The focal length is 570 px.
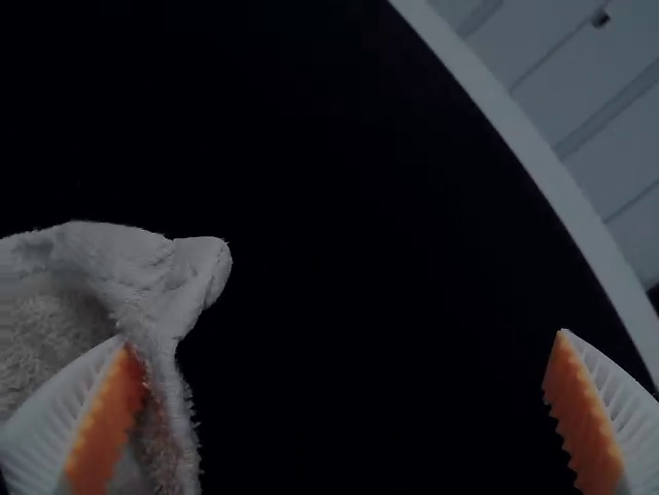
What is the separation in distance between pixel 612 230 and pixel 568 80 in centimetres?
95.3

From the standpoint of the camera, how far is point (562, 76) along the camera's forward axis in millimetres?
3083

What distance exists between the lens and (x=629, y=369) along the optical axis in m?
0.55

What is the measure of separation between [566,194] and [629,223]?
2668 mm

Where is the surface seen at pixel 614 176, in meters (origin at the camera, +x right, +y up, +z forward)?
(1.669, 0.487, 3.024)

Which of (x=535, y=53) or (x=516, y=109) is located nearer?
(x=516, y=109)

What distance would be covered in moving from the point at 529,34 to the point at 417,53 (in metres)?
2.98

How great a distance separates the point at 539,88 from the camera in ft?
10.53

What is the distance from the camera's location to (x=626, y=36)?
2731 mm

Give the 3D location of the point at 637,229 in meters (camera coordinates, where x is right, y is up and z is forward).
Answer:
(1.816, 0.171, 2.988)

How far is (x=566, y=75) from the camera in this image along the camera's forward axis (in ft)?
10.05

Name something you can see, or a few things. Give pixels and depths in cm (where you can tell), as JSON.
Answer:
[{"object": "black mat", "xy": [349, 227], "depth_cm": 34.5}, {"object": "rumpled towel", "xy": [124, 259]}]

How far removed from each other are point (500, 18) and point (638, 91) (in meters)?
1.03

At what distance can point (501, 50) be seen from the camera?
329.9cm

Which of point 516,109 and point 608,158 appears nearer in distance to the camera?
point 516,109

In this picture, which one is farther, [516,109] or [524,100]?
[524,100]

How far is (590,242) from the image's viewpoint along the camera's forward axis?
2.351 ft

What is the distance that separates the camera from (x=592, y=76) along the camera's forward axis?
2.96 metres
